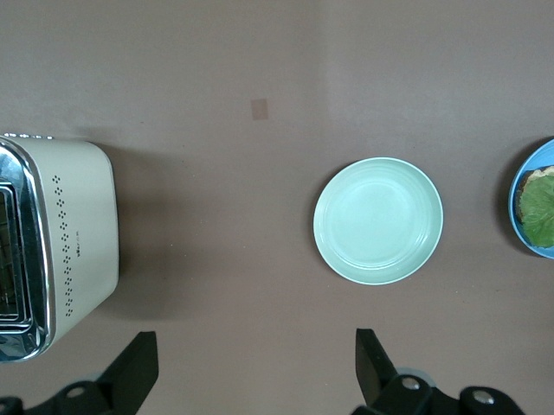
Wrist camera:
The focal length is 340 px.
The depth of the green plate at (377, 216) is 0.523 meters.
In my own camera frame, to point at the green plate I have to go up.
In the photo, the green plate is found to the right of the gripper.
